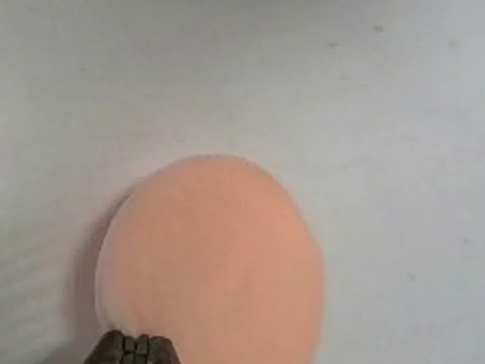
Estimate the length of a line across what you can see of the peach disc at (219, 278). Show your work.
Physical size ≈ 5.7 cm
Opposite edges: (123, 196), (313, 358)
Size in pixels = √((313 − 123)² + (358 − 196)²) = 250 px
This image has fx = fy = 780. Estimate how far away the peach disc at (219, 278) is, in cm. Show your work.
Depth = focal length × physical size ÷ size in pixels = 780 × 5.7 ÷ 250 = 17.8 cm
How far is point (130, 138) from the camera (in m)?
0.166
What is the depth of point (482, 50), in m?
0.200
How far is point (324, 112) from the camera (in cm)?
18.4
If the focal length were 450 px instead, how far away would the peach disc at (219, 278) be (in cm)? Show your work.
Depth = focal length × physical size ÷ size in pixels = 450 × 5.7 ÷ 250 = 10.3 cm
